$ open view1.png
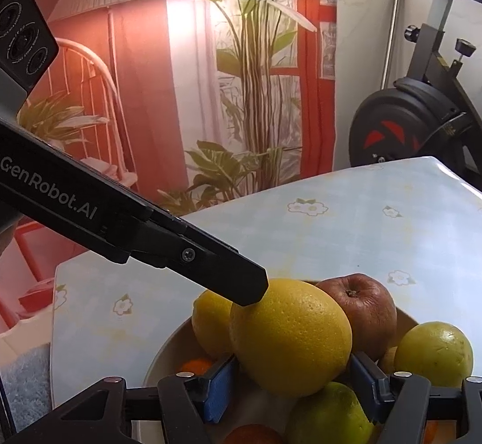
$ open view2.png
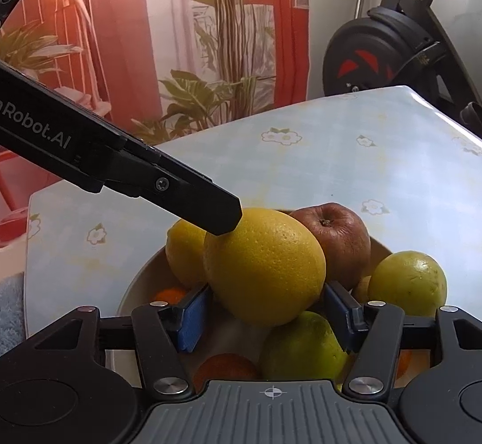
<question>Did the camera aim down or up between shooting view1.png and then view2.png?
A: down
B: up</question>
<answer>A: down</answer>
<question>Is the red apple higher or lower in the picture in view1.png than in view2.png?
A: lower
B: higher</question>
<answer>A: lower</answer>
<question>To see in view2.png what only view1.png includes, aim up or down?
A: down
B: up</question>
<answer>B: up</answer>
